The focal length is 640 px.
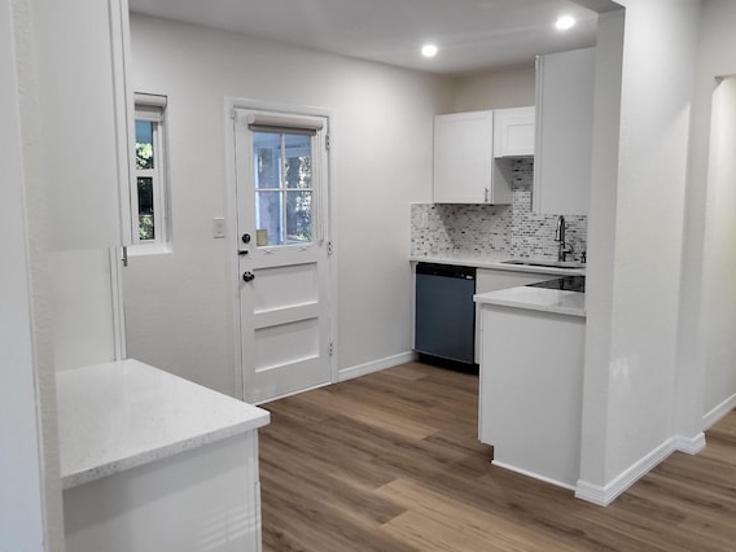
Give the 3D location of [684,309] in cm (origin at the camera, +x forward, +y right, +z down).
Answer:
(356, 176, 18)

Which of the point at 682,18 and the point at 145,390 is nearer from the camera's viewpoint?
the point at 145,390

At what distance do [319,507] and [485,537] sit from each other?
2.55 ft

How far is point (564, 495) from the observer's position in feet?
10.1

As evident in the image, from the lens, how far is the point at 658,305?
11.0ft

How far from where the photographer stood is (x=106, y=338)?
218 centimetres

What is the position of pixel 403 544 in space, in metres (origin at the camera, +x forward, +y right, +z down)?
(2.67, 0.15, 1.12)

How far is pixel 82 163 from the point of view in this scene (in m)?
1.51

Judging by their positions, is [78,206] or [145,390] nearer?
[78,206]

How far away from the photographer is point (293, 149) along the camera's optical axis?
15.1 ft

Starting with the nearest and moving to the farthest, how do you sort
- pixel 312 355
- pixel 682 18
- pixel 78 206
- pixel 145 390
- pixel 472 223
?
pixel 78 206 < pixel 145 390 < pixel 682 18 < pixel 312 355 < pixel 472 223

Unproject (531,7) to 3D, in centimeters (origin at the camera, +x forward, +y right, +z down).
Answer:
(352, 89, -147)

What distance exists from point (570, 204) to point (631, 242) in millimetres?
351

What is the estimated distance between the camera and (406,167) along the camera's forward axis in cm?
540

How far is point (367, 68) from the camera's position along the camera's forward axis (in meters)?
4.98

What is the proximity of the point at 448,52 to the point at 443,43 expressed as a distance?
0.30m

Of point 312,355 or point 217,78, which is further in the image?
point 312,355

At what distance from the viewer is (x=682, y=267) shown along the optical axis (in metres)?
3.53

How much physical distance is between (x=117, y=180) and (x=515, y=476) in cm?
255

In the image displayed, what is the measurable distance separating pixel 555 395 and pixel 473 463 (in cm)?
63

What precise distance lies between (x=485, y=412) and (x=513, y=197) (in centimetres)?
253

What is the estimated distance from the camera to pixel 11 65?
0.99 metres

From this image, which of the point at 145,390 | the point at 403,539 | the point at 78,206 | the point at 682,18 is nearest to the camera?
the point at 78,206
